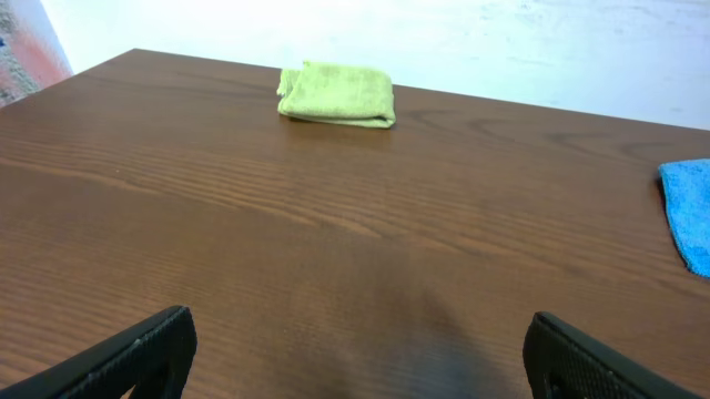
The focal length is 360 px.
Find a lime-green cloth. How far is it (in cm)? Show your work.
Position in the image: (334, 93)
Edges: (279, 87), (392, 100)
Apparent size = sqrt((392 - 279)^2 + (100 - 87)^2) = 114 px
Real size: about 15.7 cm
Depth = focal length * real size / apparent size = 360 * 15.7 / 114 = 49.6 cm
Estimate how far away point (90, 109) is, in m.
0.472
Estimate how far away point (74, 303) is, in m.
0.257
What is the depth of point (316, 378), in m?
0.227
